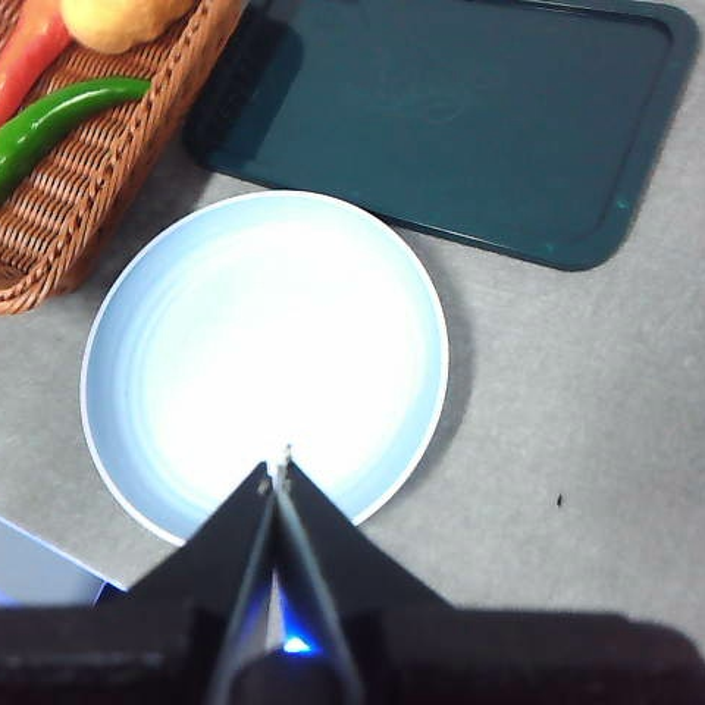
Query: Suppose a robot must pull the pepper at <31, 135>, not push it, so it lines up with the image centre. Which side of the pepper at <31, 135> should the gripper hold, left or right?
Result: right
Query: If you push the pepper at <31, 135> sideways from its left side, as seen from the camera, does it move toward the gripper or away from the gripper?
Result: toward the gripper
